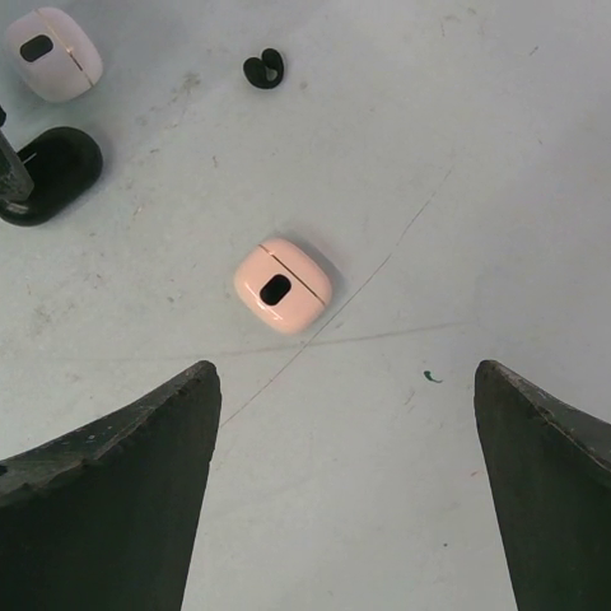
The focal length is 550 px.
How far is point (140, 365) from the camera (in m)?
0.31
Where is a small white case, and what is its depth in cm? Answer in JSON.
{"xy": [51, 47], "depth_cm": 31.3}
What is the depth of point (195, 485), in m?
0.13
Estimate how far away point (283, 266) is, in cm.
31.0
